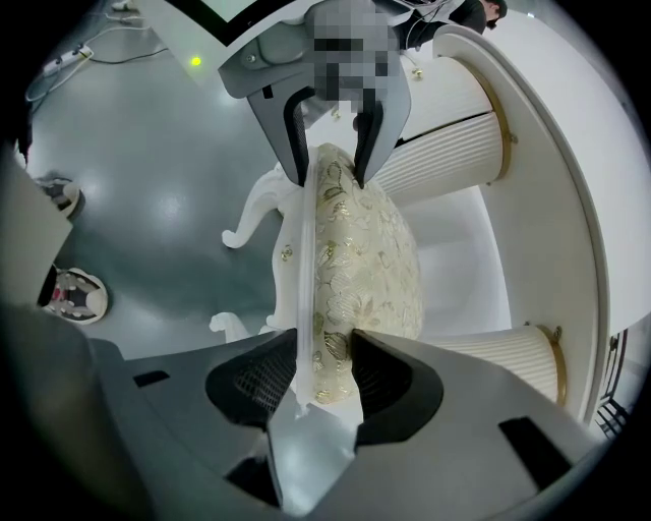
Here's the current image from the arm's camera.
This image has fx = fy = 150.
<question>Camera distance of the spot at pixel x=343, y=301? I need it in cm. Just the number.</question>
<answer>9.9</answer>
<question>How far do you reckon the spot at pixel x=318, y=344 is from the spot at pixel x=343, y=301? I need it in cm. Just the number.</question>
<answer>3.3</answer>
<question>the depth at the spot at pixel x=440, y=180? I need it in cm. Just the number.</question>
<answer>32.7</answer>
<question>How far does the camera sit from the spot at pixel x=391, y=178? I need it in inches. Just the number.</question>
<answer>13.9</answer>
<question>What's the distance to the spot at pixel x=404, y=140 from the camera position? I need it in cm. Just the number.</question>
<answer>27.6</answer>
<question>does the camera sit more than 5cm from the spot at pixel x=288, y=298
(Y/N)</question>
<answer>Y</answer>
